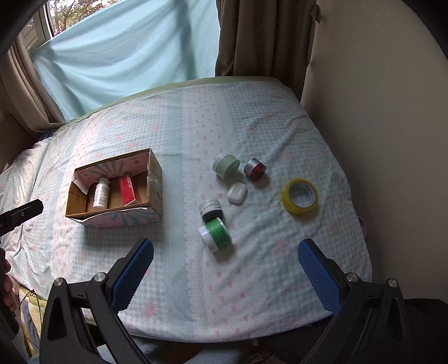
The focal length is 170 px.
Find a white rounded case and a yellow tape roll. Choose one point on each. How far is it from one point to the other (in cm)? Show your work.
White rounded case: pixel (237, 192), depth ≈ 45.8 cm
Yellow tape roll: pixel (300, 196), depth ≈ 45.5 cm
Difference across the image ≈ 18.1 cm
Depth difference = 45.8 - 45.5 = 0.3 cm
Total distance = √(difference across the image² + depth difference²) = √(18.1² + 0.3²) = 18.1 cm
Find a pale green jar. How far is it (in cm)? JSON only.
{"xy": [226, 165], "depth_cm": 44.2}
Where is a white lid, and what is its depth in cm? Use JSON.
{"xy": [207, 239], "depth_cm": 36.1}
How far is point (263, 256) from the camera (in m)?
0.388
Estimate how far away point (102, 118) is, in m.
0.660
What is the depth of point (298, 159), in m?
0.507
